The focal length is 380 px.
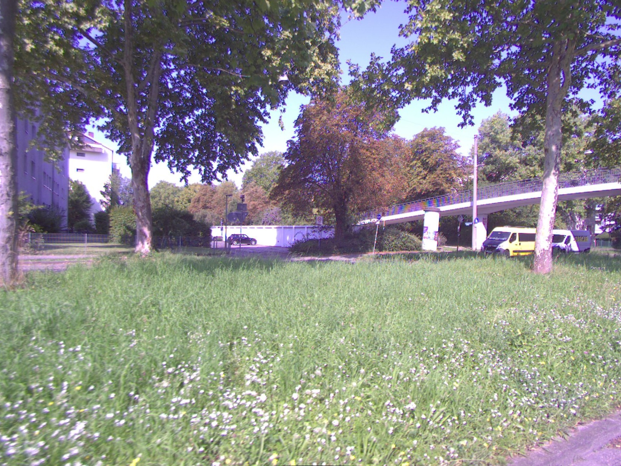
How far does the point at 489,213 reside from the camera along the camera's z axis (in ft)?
146

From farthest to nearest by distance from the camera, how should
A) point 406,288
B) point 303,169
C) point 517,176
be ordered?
1. point 517,176
2. point 303,169
3. point 406,288

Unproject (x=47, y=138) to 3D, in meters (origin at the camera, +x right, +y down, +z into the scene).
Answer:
(-13.88, -4.79, 20.53)

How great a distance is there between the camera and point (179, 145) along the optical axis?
23.3 meters

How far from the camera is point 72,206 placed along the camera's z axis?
229 ft

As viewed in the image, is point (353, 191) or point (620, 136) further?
point (353, 191)

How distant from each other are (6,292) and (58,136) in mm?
19065

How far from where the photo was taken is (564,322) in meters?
4.81

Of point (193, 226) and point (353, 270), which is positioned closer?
point (353, 270)

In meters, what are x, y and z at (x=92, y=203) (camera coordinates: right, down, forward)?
(-40.24, -5.15, 71.31)

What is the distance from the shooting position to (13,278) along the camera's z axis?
577 centimetres

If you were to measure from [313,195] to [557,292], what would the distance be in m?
28.4

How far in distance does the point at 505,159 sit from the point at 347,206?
28.7 metres

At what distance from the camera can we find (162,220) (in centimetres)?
2729

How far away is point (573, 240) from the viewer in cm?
3500

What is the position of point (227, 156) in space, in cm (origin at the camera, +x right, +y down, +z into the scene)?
(-534, -470, 2469)

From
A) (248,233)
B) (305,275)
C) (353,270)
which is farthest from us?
(248,233)

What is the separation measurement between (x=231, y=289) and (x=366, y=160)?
87.3 ft

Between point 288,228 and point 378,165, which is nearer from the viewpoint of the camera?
point 378,165

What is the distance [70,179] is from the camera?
67.1m

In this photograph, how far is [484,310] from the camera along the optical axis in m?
4.96

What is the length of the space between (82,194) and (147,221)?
192 feet

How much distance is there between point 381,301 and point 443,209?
41730 mm
